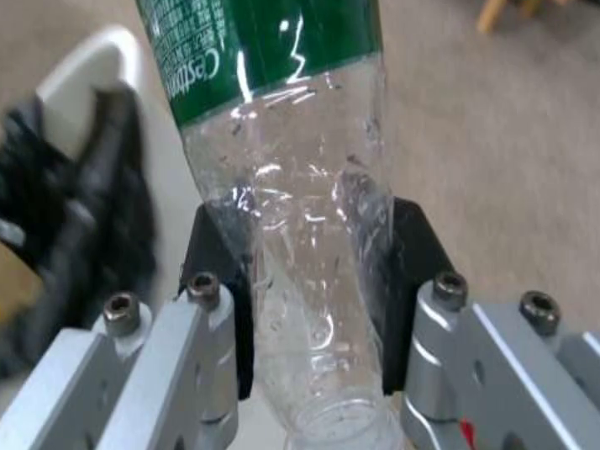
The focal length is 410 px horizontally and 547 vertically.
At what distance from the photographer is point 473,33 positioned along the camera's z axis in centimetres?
107.1

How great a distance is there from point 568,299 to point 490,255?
0.129m

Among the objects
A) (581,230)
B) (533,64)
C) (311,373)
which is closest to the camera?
(311,373)

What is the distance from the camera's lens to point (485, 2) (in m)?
1.147

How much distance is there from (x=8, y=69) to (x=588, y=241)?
1.170 meters

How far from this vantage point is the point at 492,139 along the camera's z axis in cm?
89.3

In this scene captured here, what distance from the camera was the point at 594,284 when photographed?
2.461 feet

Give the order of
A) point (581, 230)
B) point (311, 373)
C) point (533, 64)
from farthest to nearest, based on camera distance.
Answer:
point (533, 64), point (581, 230), point (311, 373)

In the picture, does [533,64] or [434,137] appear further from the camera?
[533,64]

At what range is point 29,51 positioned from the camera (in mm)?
837

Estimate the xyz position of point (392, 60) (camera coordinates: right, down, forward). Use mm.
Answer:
(217, -292, 978)

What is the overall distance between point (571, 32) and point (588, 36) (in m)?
0.042

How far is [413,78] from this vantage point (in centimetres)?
95.5

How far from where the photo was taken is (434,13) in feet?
3.584

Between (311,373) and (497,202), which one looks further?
(497,202)

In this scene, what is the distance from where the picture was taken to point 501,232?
777 mm

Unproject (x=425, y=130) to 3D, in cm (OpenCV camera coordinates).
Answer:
(26.0, -14.9, 87.9)

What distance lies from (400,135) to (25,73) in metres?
0.791

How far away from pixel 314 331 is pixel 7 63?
991mm

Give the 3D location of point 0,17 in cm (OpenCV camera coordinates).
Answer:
(-69.6, -36.2, 87.9)

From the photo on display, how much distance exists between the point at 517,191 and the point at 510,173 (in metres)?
0.034

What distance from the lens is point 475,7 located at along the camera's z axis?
1132 millimetres
